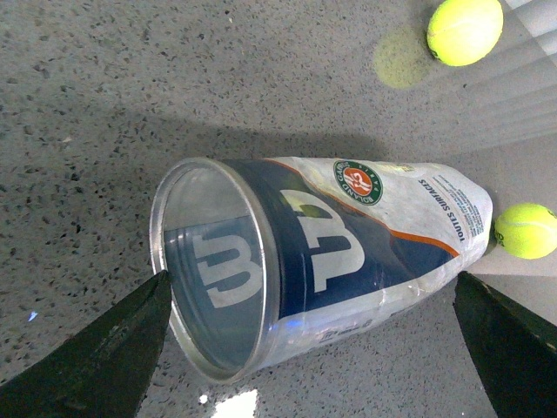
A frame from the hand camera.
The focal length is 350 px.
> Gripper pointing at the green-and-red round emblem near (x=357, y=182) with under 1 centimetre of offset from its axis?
no
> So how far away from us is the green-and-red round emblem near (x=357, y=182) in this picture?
17.2 centimetres
